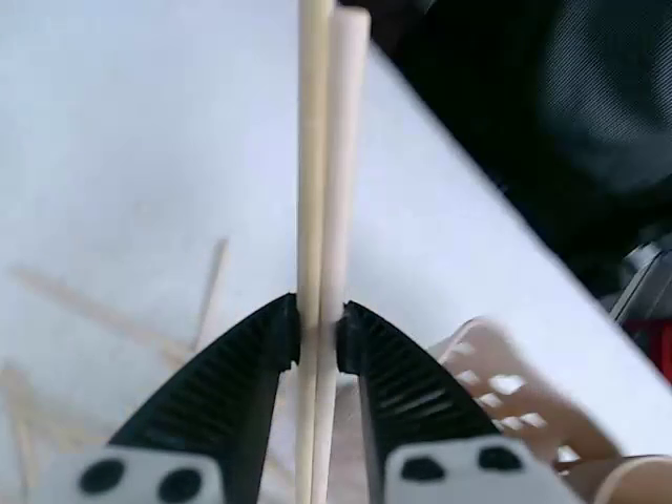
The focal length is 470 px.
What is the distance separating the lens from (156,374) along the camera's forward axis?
298 millimetres

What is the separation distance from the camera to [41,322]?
288mm

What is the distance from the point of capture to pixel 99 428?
0.906ft

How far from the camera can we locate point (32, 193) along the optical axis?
0.316 meters

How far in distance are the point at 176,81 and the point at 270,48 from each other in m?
0.095

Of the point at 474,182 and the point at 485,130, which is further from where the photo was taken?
the point at 485,130

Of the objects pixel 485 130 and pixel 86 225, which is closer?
pixel 86 225

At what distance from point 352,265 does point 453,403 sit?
11.08 inches

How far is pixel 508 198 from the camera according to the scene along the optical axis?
0.736m

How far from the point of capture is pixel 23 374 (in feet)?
0.900

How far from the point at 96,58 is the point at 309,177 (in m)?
0.345

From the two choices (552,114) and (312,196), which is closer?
(312,196)

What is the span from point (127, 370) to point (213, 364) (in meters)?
0.222

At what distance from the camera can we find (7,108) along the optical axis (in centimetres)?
33.2

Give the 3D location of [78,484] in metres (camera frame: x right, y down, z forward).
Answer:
(-0.040, 0.035, 0.070)

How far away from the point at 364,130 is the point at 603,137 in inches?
13.11

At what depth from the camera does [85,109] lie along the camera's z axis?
35.1 centimetres

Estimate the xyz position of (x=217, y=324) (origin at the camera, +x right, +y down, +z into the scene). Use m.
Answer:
(-0.087, 0.049, 0.321)

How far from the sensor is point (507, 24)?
603 millimetres

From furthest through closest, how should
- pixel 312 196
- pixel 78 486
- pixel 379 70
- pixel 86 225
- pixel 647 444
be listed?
pixel 379 70, pixel 647 444, pixel 86 225, pixel 312 196, pixel 78 486

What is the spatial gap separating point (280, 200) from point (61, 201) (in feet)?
0.494

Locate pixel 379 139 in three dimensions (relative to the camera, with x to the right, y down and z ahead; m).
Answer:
(0.031, -0.104, 0.433)

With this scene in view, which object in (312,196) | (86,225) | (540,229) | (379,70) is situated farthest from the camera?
(540,229)
